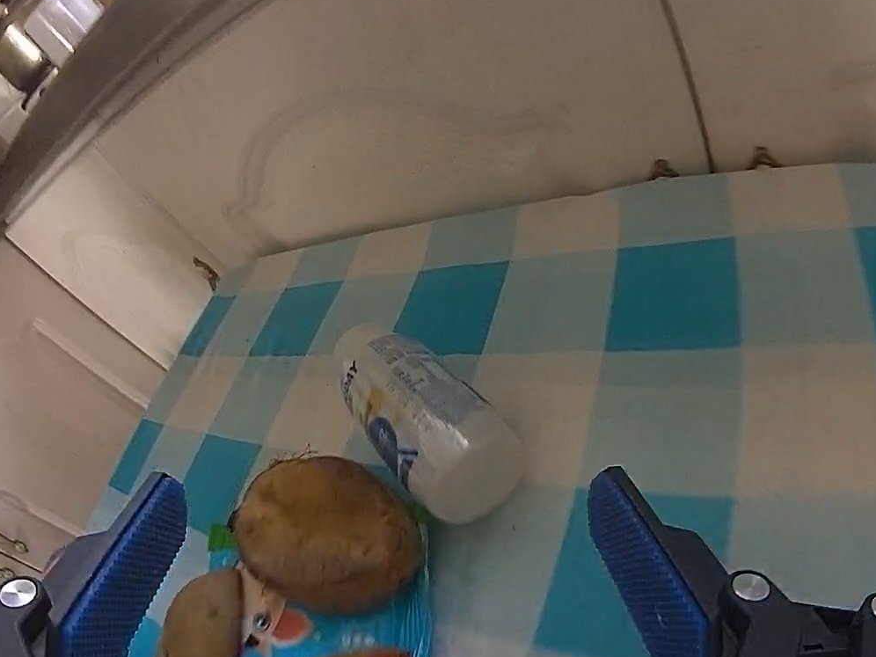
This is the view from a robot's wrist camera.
To close the gap between the blue wrapper seen at [283, 634] and the white plastic bottle seen at [440, 436] by moving only the white plastic bottle seen at [440, 436], which way should the arm slide it in the image, left or right?
(A) left
(B) right
A
Suppose the blue wrapper seen at [283, 634] leans over sideways onto the white plastic bottle seen at [440, 436]. Which side of the blue wrapper seen at [283, 634] should be propped, left or right, camera's view?
(A) left
(B) right
B
